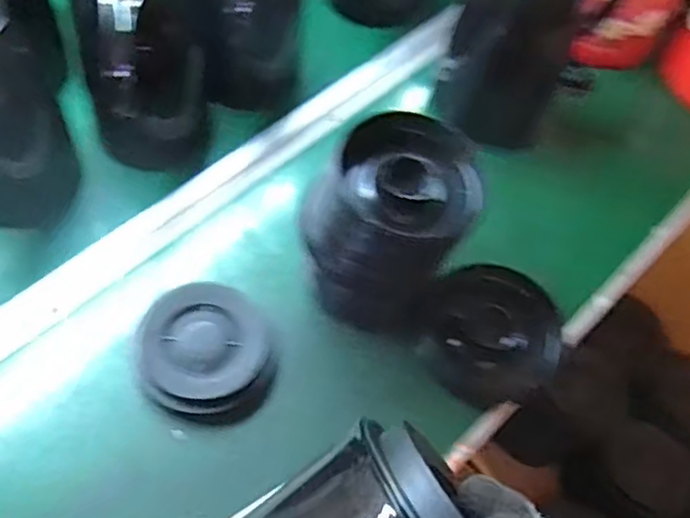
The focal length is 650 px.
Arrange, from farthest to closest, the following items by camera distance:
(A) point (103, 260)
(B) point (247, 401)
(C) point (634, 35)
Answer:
1. (C) point (634, 35)
2. (A) point (103, 260)
3. (B) point (247, 401)

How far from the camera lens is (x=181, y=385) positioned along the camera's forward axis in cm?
53.7

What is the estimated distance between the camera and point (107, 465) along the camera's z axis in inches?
20.09

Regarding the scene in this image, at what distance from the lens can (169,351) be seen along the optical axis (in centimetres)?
55.3

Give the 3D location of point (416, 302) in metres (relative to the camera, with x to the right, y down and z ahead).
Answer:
(0.065, 0.040, 0.613)

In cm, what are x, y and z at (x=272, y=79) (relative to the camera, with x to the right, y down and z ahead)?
(-8.5, -20.7, 75.6)

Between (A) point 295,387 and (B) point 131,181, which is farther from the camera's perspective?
(B) point 131,181

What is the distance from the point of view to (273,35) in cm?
72.0

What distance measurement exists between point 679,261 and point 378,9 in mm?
548

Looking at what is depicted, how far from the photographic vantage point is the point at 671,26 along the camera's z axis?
2.751 ft

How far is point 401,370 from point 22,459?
33.6 cm

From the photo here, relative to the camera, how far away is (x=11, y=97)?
57.0 centimetres

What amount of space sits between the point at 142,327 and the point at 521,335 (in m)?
0.335

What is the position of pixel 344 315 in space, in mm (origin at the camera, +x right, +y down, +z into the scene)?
(-2, 54, 620)

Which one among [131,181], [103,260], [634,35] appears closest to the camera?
[103,260]

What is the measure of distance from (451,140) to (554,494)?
60.3 centimetres

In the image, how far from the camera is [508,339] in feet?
1.962

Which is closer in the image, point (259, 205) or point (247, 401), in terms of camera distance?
point (247, 401)

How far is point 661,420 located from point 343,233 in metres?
0.562

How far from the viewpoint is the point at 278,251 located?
2.134ft

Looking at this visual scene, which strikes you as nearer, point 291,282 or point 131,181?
point 291,282

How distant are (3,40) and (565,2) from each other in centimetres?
51.4

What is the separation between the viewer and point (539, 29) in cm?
66.7
